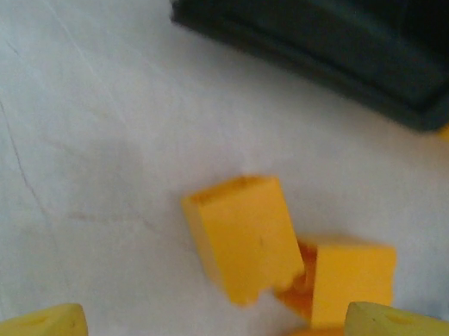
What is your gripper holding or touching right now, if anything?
My gripper doesn't appear to be holding anything.
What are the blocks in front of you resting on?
A pale, greyish-white surface
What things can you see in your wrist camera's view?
I can see yellow-orange blocks, part of a black object and my gripper's yellow fingertips over a pale surface.
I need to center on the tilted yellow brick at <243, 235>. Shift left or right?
From what I can see, right.
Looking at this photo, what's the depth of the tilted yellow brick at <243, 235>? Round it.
Roughly 5 in.
